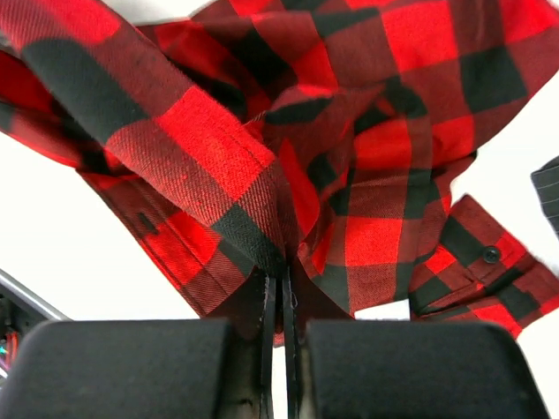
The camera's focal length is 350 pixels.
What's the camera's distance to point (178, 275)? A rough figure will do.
Around 208 mm

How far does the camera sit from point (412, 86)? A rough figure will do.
Around 231 mm

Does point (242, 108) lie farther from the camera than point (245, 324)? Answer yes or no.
Yes

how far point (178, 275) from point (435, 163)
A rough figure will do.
Around 191 mm

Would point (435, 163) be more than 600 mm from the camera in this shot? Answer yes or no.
No

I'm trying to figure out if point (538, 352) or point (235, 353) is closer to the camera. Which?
Point (235, 353)

